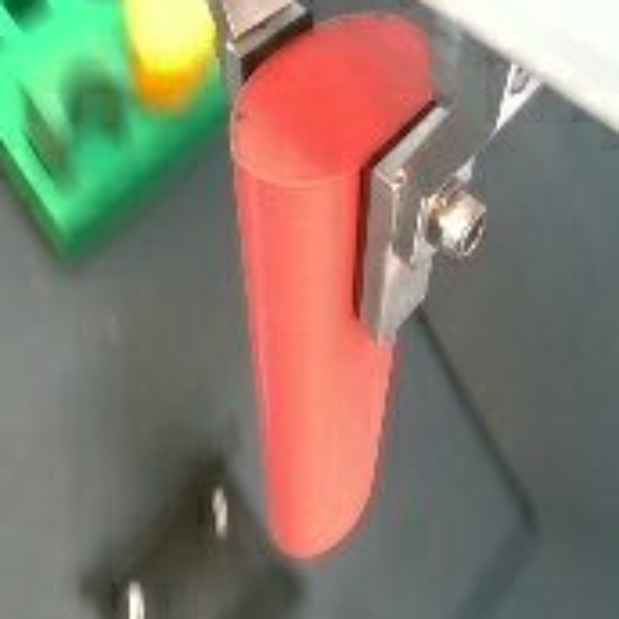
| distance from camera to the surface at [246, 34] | 137 mm. |
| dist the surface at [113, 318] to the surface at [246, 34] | 323 mm. |
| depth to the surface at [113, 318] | 425 mm. |
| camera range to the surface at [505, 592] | 482 mm. |
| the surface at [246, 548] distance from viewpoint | 416 mm. |
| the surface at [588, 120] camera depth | 450 mm. |
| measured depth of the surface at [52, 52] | 402 mm. |
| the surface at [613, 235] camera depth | 456 mm. |
